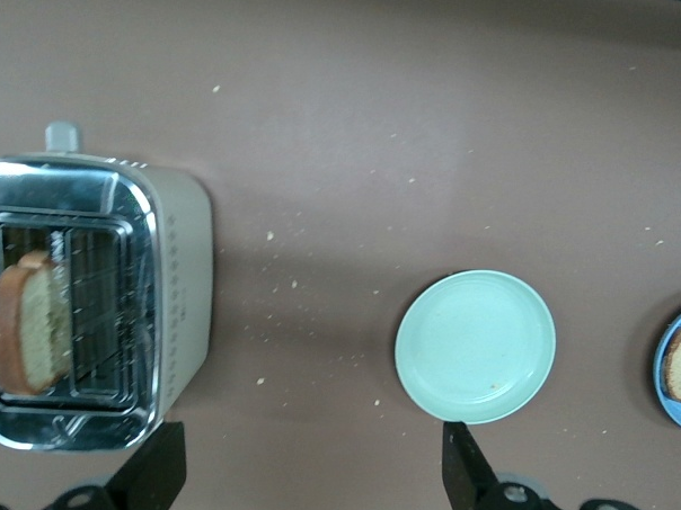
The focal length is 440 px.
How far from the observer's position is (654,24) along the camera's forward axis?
50.9 centimetres

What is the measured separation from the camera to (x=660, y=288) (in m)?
0.55

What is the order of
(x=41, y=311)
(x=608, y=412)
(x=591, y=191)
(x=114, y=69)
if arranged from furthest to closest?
(x=608, y=412)
(x=591, y=191)
(x=114, y=69)
(x=41, y=311)

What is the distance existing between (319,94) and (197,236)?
0.21 m

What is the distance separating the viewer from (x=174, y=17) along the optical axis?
491 mm

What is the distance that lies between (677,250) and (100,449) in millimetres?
679

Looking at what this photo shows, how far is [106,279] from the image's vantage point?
397mm

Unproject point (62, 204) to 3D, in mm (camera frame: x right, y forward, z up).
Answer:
(-212, 333, 39)

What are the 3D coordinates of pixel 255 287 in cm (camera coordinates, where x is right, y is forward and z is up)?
(-10.4, 53.5, -4.0)

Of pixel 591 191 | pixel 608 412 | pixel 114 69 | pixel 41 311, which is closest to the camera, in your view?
pixel 41 311

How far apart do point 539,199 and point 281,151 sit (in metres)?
0.32

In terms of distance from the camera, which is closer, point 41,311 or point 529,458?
point 41,311

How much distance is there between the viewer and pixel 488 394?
21.91 inches

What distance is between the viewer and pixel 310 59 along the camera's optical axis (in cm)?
50.2

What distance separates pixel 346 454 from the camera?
570 millimetres

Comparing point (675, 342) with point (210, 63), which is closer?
point (210, 63)

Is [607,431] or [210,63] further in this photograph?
[607,431]

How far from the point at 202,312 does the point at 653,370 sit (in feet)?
1.91

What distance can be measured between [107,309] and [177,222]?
0.347 feet

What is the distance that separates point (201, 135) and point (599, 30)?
478mm

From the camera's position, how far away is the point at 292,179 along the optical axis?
1.704ft

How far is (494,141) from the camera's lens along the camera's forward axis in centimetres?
52.1

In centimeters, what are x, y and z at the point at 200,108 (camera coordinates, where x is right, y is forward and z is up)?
(-16.1, 50.5, 16.8)
